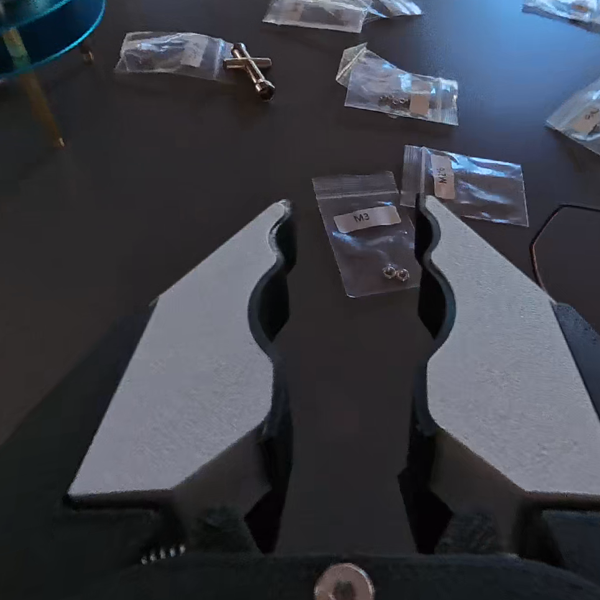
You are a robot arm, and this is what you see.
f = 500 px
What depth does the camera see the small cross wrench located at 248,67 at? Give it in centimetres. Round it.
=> 27 cm or so.
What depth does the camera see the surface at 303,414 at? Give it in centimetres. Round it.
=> 17 cm or so.
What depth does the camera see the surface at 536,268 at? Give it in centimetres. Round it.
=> 21 cm or so.
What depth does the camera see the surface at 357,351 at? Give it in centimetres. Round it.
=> 19 cm or so.
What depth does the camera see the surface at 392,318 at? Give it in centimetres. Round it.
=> 19 cm or so.
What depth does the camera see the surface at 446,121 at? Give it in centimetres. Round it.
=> 26 cm or so.
